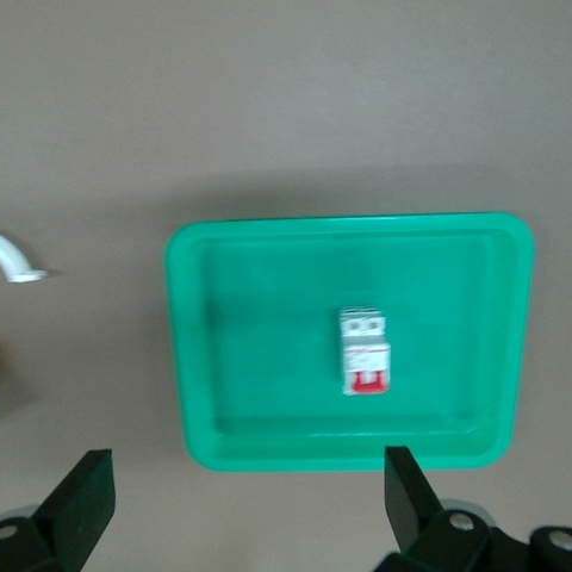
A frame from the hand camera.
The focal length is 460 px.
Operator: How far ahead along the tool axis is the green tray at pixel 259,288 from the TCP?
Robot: 29.8 cm.
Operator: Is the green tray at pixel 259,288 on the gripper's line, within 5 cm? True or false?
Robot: True.
